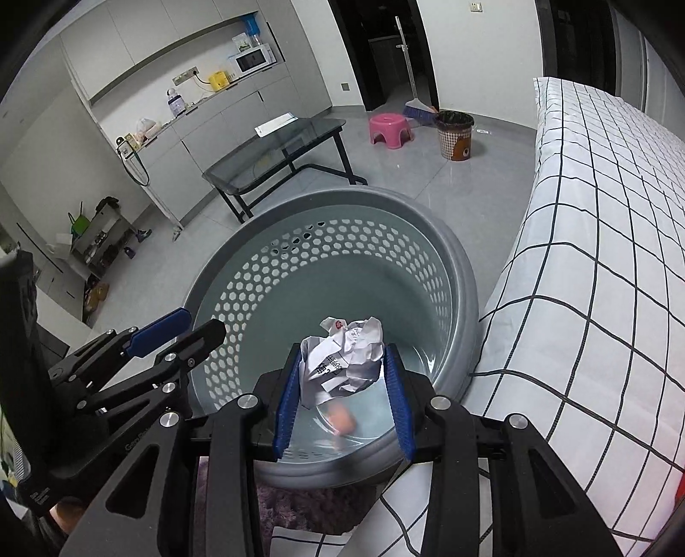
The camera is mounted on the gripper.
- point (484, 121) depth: 158.8 cm
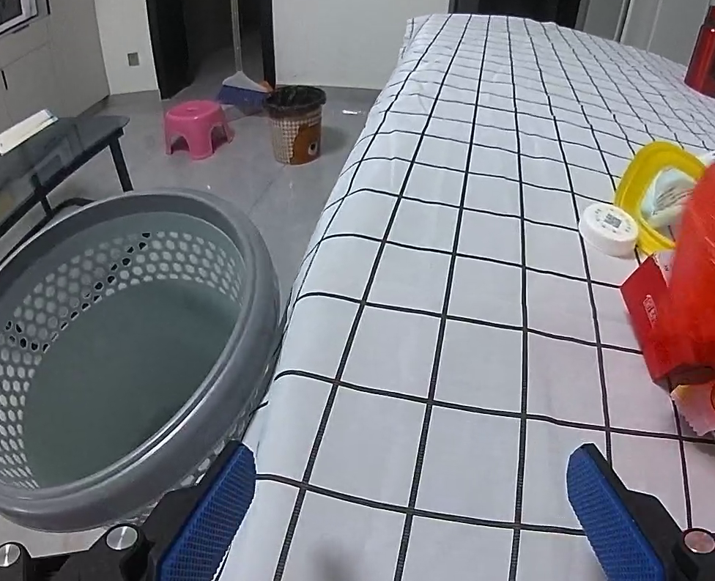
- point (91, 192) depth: 171.5 cm
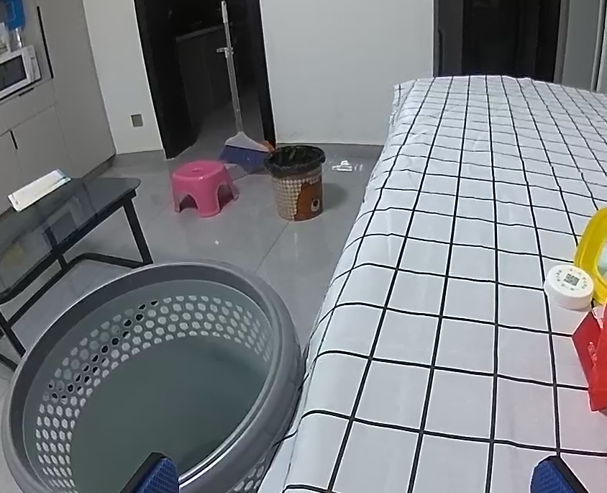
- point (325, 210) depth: 196.9 cm
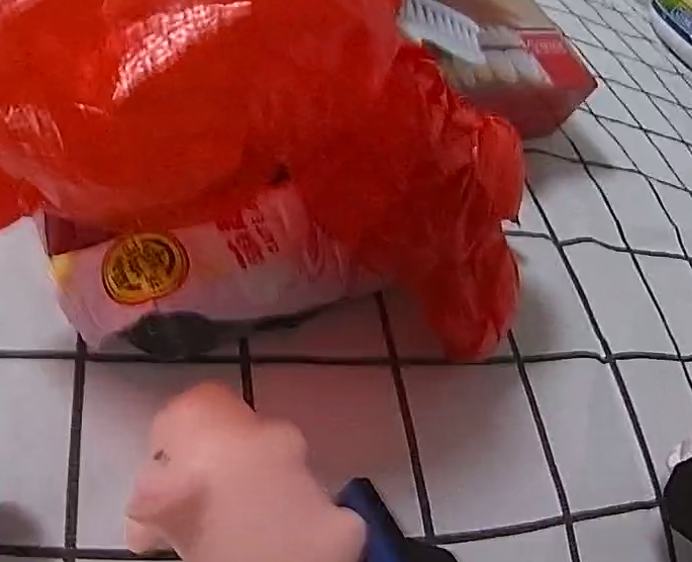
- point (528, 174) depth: 23.3 cm
